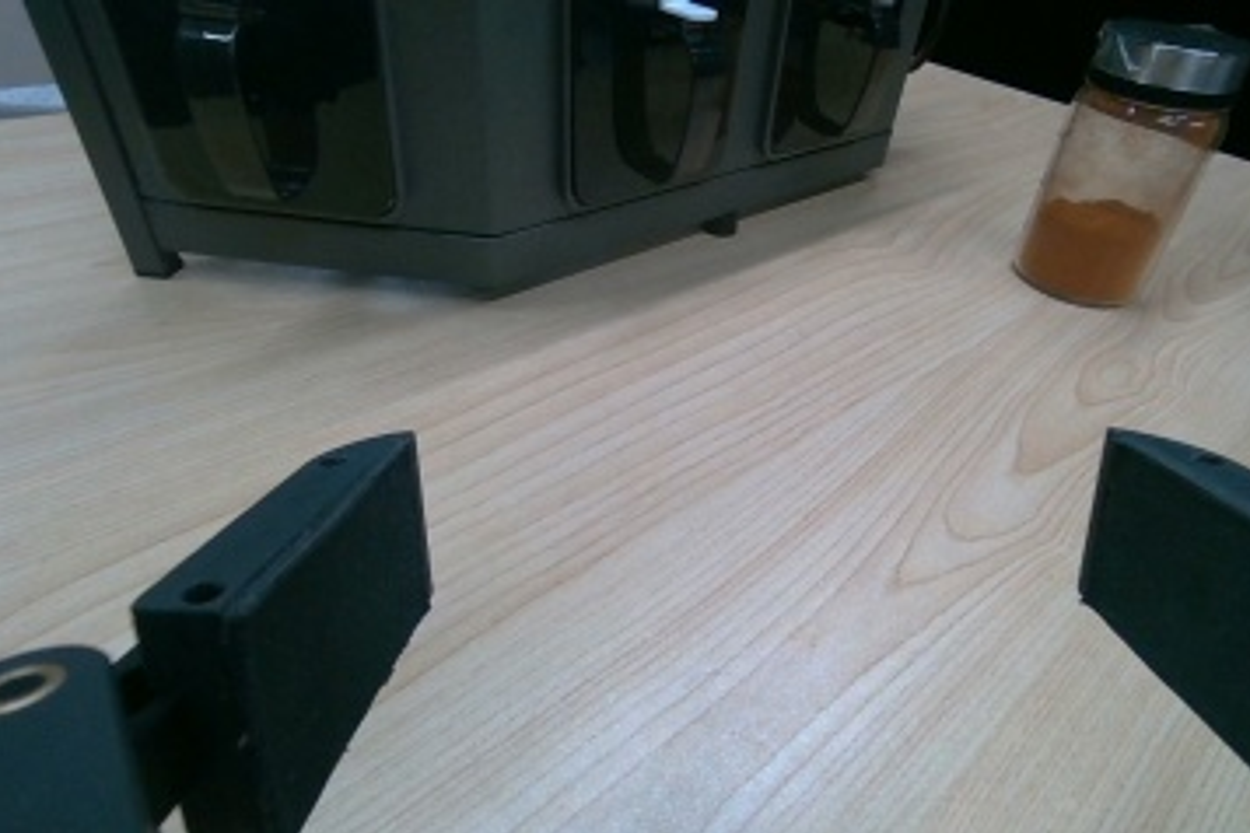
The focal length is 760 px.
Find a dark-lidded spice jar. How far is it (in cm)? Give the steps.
Pixel: (1136, 166)
Edge pixels: (1063, 134), (1196, 186)
Span in pixels = sqrt((1196 - 1063)^2 + (186 - 134)^2) = 143 px
Actual span: about 5.0 cm
Distance from the camera = focal length * actual span / span in pixels = 760 * 5.0 / 143 = 26.6 cm
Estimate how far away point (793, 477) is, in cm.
20.3
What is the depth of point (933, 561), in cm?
18.4
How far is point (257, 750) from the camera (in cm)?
6.2
